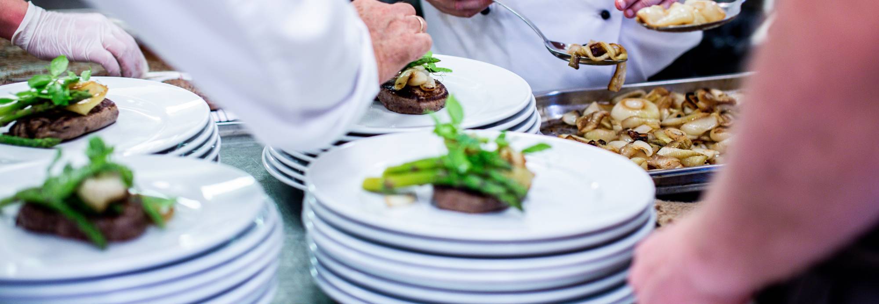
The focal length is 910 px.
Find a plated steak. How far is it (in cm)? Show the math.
Pixel: (104, 223)
Edges: (15, 221), (150, 221)
Size in pixels = 150 − 15 = 135 px
Real size ≈ 9.4 cm
Distance = focal length × real size ÷ size in pixels = 910 × 9.4 ÷ 135 = 63.4 cm
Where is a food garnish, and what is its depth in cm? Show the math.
Pixel: (465, 165)
Edges: (363, 181), (547, 147)
Size in pixels = √((547 − 363)² + (181 − 147)²) = 187 px
Real size ≈ 14.9 cm
Distance = focal length × real size ÷ size in pixels = 910 × 14.9 ÷ 187 = 72.5 cm
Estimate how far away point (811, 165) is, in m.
0.528
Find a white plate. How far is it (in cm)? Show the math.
Pixel: (551, 194)
Edges: (306, 181), (651, 194)
Size in pixels = √((651 − 306)² + (194 − 181)²) = 345 px
Real size ≈ 27.6 cm
Distance = focal length × real size ÷ size in pixels = 910 × 27.6 ÷ 345 = 72.8 cm
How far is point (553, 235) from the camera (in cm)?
63.7
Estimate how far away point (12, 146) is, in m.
0.818
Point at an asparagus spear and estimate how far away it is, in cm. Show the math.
Pixel: (415, 166)
Edges: (381, 174), (442, 161)
Size in pixels = √((442 − 381)² + (174 − 161)²) = 62 px
Real size ≈ 5.0 cm
Distance = focal length × real size ÷ size in pixels = 910 × 5.0 ÷ 62 = 73.4 cm
